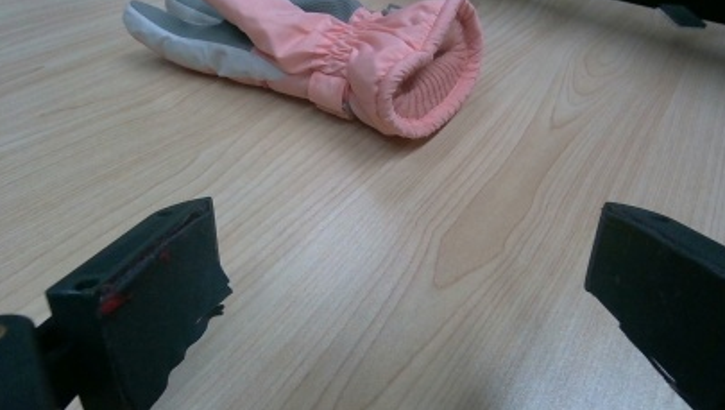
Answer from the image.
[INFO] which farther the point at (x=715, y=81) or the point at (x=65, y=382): the point at (x=715, y=81)
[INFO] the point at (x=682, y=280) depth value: 6.5 centimeters
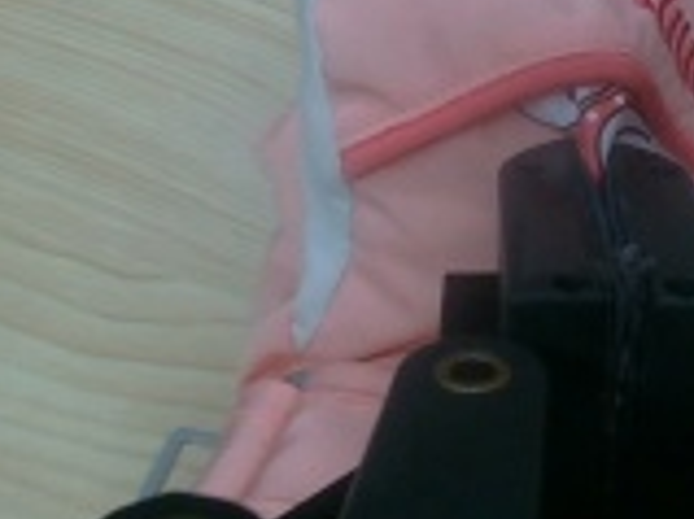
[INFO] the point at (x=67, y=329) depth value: 22.6 centimeters
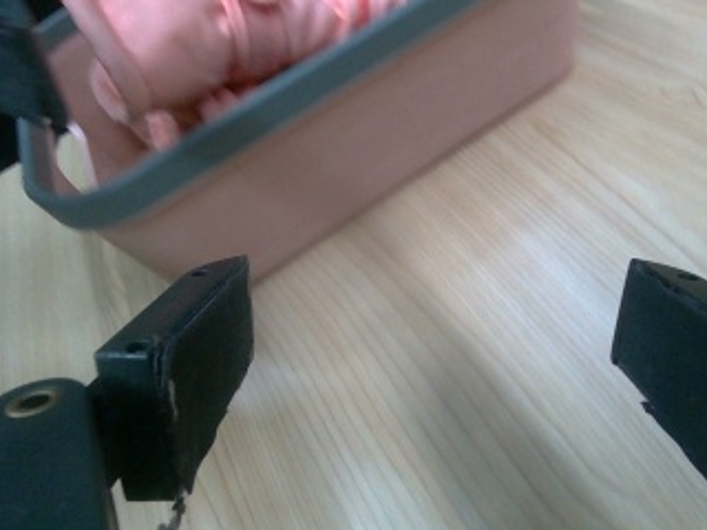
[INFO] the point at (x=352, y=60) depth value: 17.9 centimeters
